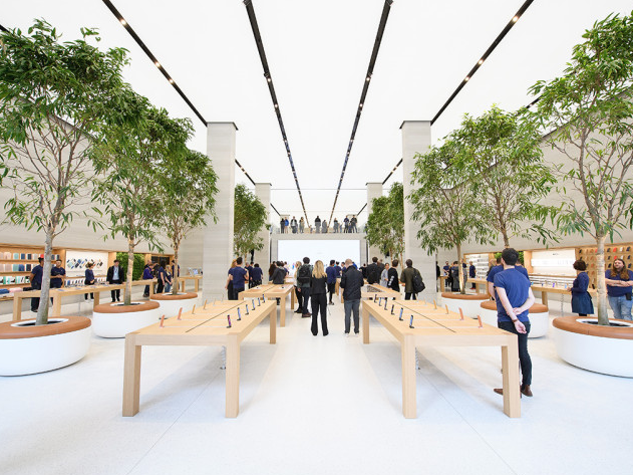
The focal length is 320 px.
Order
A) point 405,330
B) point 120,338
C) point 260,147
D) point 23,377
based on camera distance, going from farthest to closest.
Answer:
1. point 260,147
2. point 120,338
3. point 23,377
4. point 405,330

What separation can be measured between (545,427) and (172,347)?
504cm

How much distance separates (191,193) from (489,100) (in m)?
9.47

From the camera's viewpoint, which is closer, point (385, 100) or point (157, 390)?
point (157, 390)

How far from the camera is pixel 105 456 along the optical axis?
7.54 ft

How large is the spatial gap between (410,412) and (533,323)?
4.32 meters

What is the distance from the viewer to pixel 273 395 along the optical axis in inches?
134

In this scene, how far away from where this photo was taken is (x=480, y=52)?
7.73m

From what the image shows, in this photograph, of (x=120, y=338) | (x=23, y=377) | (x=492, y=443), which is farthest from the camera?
(x=120, y=338)

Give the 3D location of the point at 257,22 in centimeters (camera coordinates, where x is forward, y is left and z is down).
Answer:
(705, 132, -479)

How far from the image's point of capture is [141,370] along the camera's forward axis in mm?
4166

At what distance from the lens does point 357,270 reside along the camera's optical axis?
640 centimetres

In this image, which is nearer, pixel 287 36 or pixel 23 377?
pixel 23 377

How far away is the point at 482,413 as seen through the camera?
297cm

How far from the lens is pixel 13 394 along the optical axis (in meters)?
3.43

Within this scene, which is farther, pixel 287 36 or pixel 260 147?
pixel 260 147

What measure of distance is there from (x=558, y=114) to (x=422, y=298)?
7.79 meters

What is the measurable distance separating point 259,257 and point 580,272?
725 inches

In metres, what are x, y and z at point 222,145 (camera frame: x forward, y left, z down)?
(12.13, 3.62, -3.54)

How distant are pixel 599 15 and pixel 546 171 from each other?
395cm

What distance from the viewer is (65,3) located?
610 centimetres

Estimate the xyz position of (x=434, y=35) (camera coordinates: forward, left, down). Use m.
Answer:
(7.26, -2.72, -4.64)

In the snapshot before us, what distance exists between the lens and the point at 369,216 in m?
18.2
